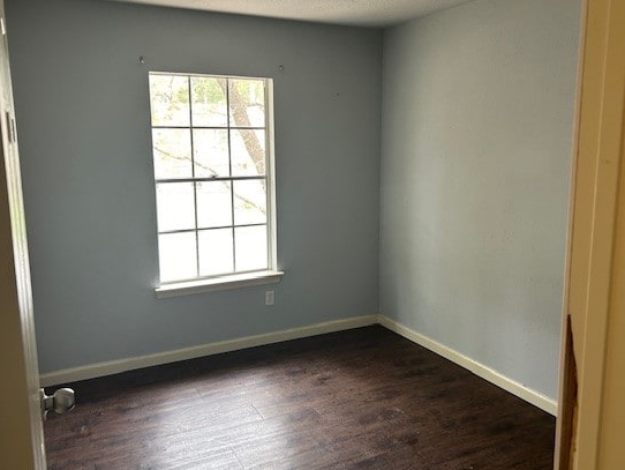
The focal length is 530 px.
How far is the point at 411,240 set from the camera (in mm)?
4118

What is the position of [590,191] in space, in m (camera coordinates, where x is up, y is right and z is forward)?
(0.05, 0.35, 0.66)

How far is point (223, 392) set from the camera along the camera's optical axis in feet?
11.0

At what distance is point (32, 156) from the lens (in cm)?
322

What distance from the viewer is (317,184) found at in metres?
4.13

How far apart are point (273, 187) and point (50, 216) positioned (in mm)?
1506

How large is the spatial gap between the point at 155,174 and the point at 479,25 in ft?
7.51

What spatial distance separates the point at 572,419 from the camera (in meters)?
0.73

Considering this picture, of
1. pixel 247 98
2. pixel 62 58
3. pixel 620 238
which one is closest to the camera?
pixel 620 238

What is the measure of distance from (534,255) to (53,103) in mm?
2989

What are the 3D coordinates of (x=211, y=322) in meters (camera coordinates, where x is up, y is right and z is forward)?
(-0.64, -0.73, 3.91)

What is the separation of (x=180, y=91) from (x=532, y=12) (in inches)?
88.2

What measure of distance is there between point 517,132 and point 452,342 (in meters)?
1.55

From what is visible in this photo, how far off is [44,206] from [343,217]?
6.98 ft

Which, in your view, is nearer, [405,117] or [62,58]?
[62,58]

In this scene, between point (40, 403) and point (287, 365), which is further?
point (287, 365)

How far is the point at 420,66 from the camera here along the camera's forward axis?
12.5 feet

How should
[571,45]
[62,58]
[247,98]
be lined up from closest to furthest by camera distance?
[571,45] < [62,58] < [247,98]

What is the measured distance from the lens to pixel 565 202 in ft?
9.42

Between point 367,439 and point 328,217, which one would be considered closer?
point 367,439

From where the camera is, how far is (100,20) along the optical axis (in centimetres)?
328

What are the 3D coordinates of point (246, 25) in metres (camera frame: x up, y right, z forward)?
(1.44, -0.46, 3.70)

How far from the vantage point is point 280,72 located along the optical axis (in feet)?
12.7
